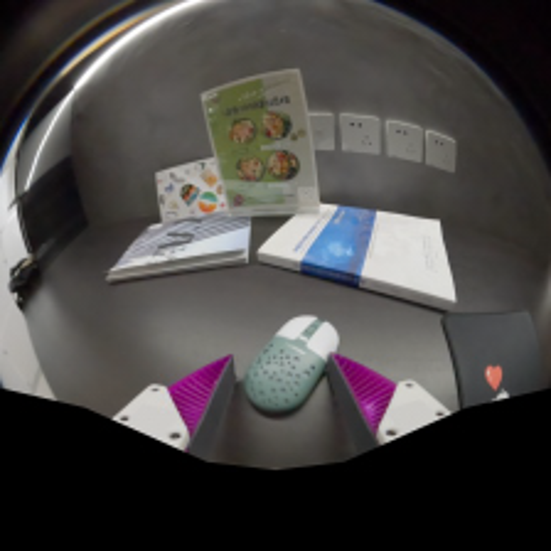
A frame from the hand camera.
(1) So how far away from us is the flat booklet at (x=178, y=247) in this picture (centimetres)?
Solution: Its depth is about 38.9 centimetres.
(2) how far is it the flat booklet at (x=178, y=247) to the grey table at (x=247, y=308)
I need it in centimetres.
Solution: approx 22.0 centimetres
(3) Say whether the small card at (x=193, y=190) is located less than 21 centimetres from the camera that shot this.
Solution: nope
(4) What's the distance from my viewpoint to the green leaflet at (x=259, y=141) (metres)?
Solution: It's 0.361 metres away.
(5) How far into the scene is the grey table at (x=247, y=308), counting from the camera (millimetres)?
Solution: I'd estimate 267 millimetres.
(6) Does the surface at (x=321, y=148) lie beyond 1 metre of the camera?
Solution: nope
